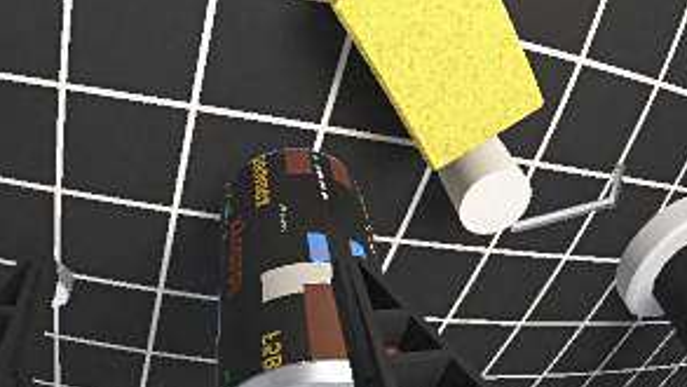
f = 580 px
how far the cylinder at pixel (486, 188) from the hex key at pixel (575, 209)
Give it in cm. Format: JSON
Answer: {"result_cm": 9.4}
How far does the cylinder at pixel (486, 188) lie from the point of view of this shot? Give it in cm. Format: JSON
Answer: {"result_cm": 24.7}
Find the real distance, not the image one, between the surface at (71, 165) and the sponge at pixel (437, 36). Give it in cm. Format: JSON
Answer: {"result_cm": 17.0}
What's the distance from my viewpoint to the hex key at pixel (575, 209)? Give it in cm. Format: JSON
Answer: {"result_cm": 31.0}
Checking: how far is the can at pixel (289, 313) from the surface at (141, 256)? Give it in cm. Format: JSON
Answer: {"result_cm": 13.5}
